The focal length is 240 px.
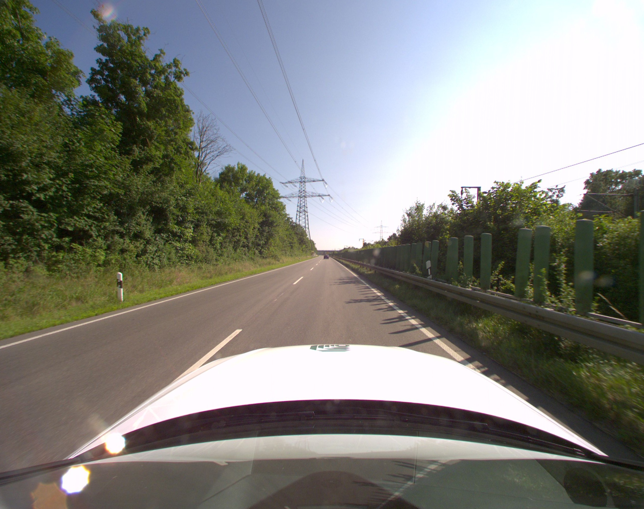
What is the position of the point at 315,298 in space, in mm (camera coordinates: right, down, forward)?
(-372, 1564, 8394)

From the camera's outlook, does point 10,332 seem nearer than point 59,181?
Yes

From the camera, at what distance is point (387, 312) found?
6.37m

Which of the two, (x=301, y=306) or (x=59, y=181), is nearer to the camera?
(x=301, y=306)

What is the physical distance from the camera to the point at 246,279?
15749mm

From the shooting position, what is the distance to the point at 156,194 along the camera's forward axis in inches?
489

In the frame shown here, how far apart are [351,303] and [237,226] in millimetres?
19234

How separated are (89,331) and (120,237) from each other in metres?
9.04

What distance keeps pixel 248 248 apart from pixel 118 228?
19636 millimetres

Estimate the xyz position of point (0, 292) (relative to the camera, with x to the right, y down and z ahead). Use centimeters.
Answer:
(-944, 111, 697)

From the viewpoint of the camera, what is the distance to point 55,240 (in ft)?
30.7

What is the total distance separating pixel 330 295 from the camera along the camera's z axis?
905 centimetres

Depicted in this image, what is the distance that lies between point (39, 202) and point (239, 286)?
756cm

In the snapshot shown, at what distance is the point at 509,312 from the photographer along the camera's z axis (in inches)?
157

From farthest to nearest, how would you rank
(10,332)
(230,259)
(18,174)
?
(230,259) > (18,174) > (10,332)

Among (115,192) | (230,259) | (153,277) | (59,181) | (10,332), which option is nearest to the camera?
(10,332)

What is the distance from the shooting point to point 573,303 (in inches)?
127

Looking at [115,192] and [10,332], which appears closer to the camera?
[10,332]

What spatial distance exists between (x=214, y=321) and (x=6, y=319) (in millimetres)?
5524

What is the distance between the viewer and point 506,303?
4.03 meters

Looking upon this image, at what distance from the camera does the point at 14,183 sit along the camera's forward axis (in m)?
7.75

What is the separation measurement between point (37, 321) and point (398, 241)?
688 inches

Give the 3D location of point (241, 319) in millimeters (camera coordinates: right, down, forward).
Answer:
(-2021, 1573, 5755)
